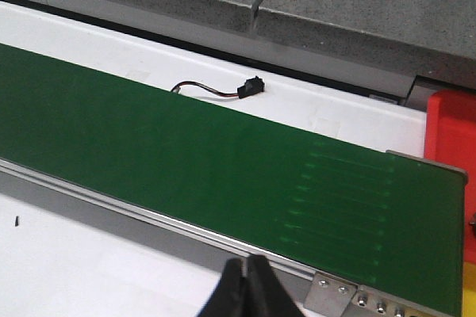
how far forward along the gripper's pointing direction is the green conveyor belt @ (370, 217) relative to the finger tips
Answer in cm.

Around 21.0 cm to go.

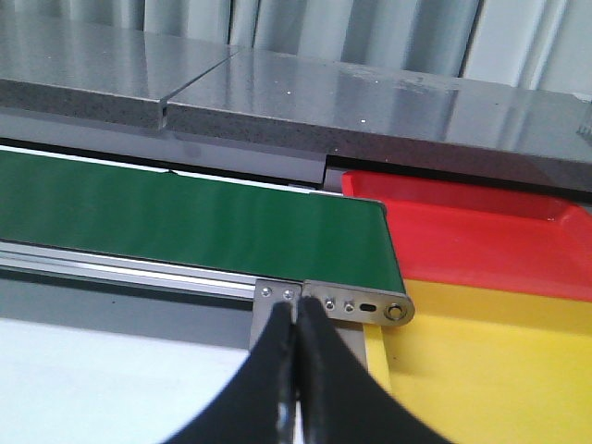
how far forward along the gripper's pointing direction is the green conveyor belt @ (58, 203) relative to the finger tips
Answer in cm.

Around 25.8 cm to go.

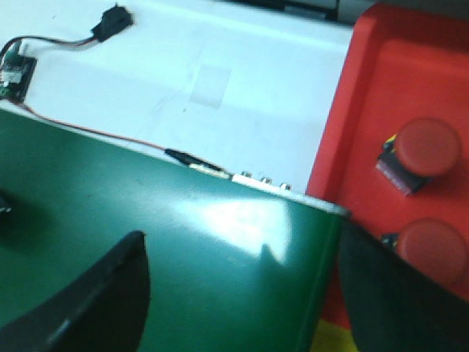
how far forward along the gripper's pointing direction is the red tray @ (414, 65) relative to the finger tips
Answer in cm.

Around 24.1 cm to go.

